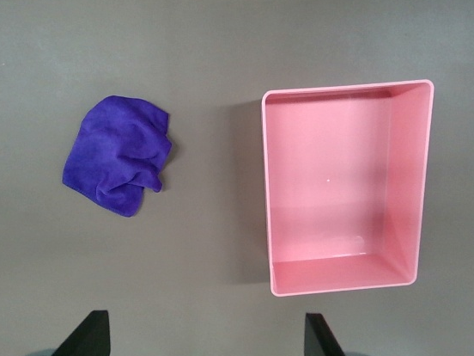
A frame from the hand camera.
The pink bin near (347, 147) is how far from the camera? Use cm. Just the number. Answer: 57.8
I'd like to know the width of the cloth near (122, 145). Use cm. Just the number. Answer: 14.7
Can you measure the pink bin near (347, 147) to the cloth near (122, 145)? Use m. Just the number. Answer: 0.379
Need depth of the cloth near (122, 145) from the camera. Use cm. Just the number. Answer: 53.2
